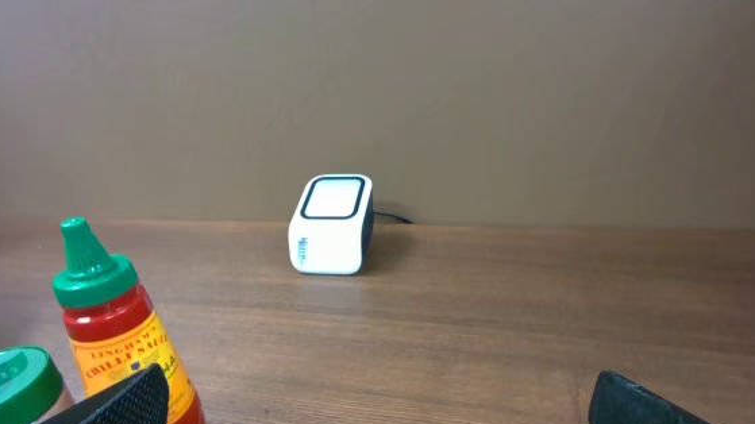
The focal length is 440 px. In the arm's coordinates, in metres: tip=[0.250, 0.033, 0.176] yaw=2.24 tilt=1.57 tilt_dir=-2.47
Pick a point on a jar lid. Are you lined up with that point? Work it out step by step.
Jar lid: pixel (7, 386)
Spot straight below the gripper: below the image
Error right in the image ≈ -0.234 m
Error up in the image ≈ 0.125 m
Image right, in the arm's axes = (cos(yaw), sin(yaw)) = (cos(2.24), sin(2.24)) = (-0.620, 0.784)
Image up, in the arm's axes = (-sin(yaw), cos(yaw)) = (-0.784, -0.620)
Move = error right × image right + error up × image up = -0.234 × (-0.620, 0.784) + 0.125 × (-0.784, -0.620) = (0.047, -0.261) m
New position = tip + move = (0.250, 0.033) + (0.047, -0.261) = (0.297, -0.228) m
Distance to move = √(0.047² + (-0.261)²) = 0.265 m
Lined up (within 0.02 m)? 0.265 ≥ 0.02, so no
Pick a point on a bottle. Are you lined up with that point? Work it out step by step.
Bottle: pixel (120, 340)
Spot straight below the gripper: below the image
Error right in the image ≈ -0.150 m
Error up in the image ≈ 0.121 m
Image right, in the arm's axes = (cos(yaw), sin(yaw)) = (cos(2.24), sin(2.24)) = (-0.620, 0.784)
Image up, in the arm's axes = (-sin(yaw), cos(yaw)) = (-0.784, -0.620)
Move = error right × image right + error up × image up = -0.150 × (-0.620, 0.784) + 0.121 × (-0.784, -0.620) = (-0.002, -0.193) m
New position = tip + move = (0.250, 0.033) + (-0.002, -0.193) = (0.248, -0.160) m
Distance to move = √((-0.002)² + (-0.193)²) = 0.193 m
Lined up (within 0.02 m)? 0.193 ≥ 0.02, so no
